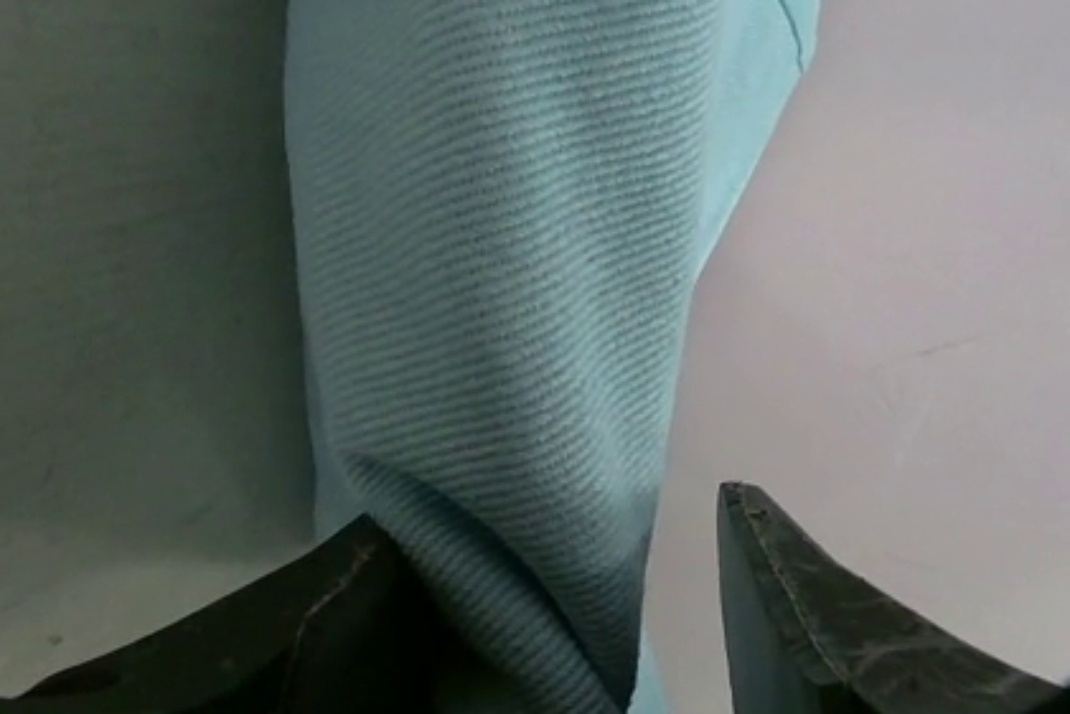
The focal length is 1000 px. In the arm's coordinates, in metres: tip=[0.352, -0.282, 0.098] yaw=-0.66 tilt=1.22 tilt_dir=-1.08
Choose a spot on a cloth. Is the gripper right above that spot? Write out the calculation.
Cloth: pixel (555, 11)
Where the gripper would land: (147, 328)
Gap right in the picture ≈ 0.040 m
Gap up in the picture ≈ 0.056 m
Picture right, in the arm's axes = (cos(yaw), sin(yaw)) = (cos(-0.66), sin(-0.66)) = (0.790, -0.613)
Picture up, in the arm's axes = (-sin(yaw), cos(yaw)) = (0.613, 0.790)
Move = gap right · picture right + gap up · picture up = 0.040 · (0.790, -0.613) + 0.056 · (0.613, 0.790) = (0.066, 0.020) m
Goal = tip + move = (0.352, -0.282) + (0.066, 0.020) = (0.418, -0.262) m
Distance to move = √(0.066² + 0.020²) = 0.069 m
Lined up (within 0.02 m)? 0.069 ≥ 0.02, so no
